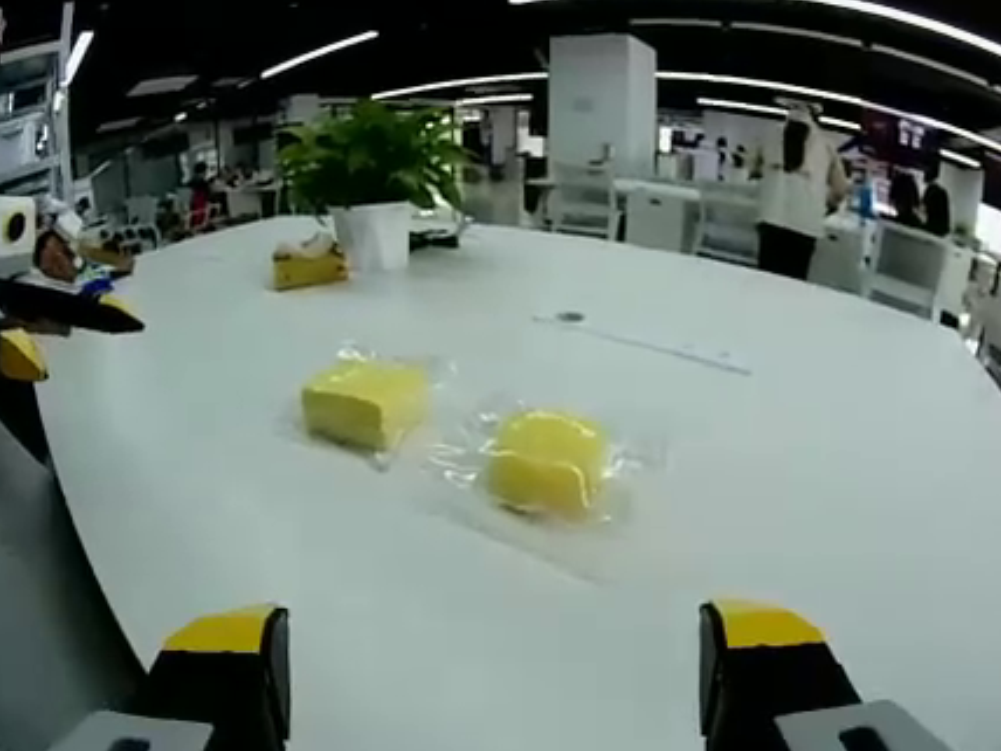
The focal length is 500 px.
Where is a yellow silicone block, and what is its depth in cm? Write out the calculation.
Location: (548, 455)
Opposite edges: (492, 453), (605, 472)
Apparent span = √((605 − 492)² + (472 − 453)²) = 115 px
True span ≈ 7.4 cm
Distance from the camera = focal length × true span / apparent span = 500 × 7.4 / 115 = 32.2 cm
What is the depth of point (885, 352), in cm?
56.9
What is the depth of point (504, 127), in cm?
534.1
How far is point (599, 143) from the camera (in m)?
4.949
